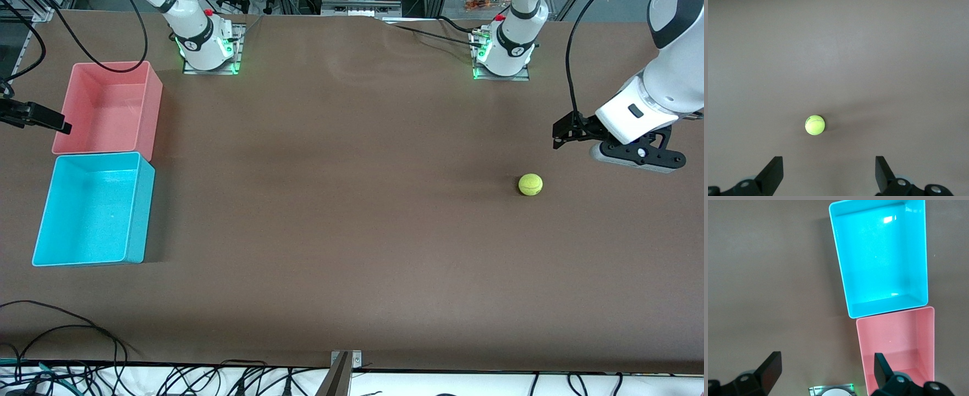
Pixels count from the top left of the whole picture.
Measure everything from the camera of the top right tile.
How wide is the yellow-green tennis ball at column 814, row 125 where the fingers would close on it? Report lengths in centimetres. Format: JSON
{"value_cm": 6.7}
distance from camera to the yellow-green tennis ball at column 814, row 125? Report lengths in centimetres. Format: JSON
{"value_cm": 50.5}
